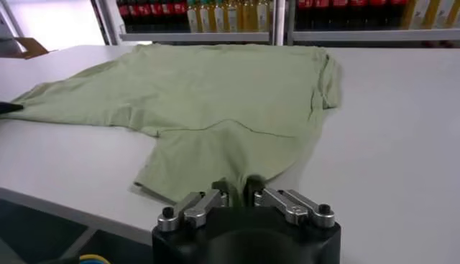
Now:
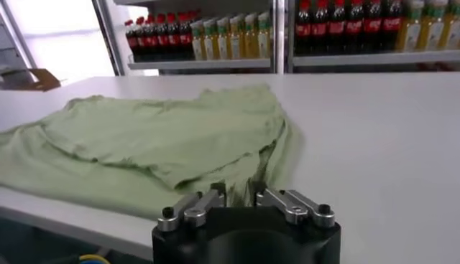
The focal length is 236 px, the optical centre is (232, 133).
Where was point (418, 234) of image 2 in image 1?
[414, 216]
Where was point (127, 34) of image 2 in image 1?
[118, 2]
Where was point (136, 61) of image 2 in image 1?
[127, 31]
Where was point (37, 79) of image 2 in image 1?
[24, 49]
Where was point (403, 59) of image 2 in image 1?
[409, 36]
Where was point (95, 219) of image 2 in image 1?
[69, 194]
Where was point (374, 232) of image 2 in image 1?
[367, 213]
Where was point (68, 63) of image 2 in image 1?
[57, 33]
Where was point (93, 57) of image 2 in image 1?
[84, 26]
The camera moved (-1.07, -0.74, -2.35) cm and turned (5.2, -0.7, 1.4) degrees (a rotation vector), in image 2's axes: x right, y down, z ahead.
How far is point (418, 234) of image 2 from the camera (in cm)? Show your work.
Match in image 1: (414, 216)
Lens distortion: small
Corrected for the turn = (414, 216) rotated by (-5.2, 0.7, -1.4) degrees = (428, 237)
Shift in x = 428 - 418 = 10 px
Pixels from centre = 428 - 232 = 196 px
Depth = (focal length * move right - pixels from centre * move ahead) / shift = (236 * (-1.07) - 196 * (-2.35)) / 10 = (-252.52 - (-460.6)) / 10 = 208.08 / 10 = 20.8 cm
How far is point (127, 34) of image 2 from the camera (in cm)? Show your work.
Match in image 1: (118, 2)
Lens distortion: small
Corrected for the turn = (118, 2) rotated by (-5.2, 0.7, -1.4) degrees = (124, 32)
Shift in x = 124 - 127 = -3 px, too small to triangulate
Estimated depth ~ 135.6 cm
